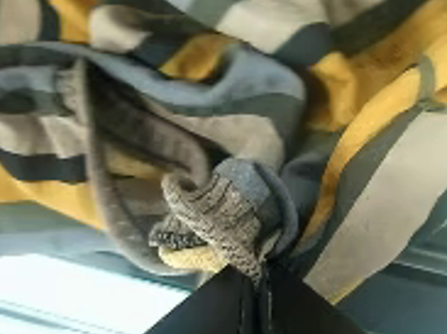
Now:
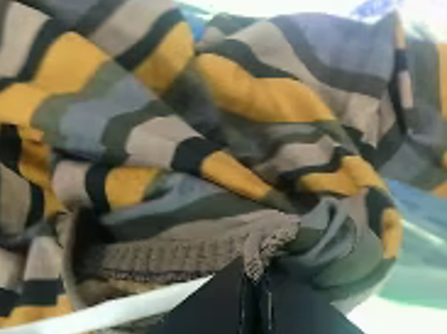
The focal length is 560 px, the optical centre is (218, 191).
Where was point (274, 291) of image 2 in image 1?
on the gripper
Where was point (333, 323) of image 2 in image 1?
on the gripper
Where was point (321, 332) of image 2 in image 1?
on the gripper
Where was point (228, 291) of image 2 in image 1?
on the gripper
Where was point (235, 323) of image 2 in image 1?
on the gripper
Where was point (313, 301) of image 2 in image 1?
on the gripper
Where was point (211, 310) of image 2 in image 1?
on the gripper
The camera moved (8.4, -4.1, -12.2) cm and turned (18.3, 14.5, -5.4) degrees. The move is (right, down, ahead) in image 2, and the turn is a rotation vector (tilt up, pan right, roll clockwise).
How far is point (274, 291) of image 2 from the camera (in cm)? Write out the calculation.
Match in image 1: it moves with the camera, so can't triangulate
Estimated depth ≈ 13.7 cm
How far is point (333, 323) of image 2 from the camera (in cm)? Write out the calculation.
Match in image 1: it moves with the camera, so can't triangulate
Estimated depth ≈ 11.8 cm
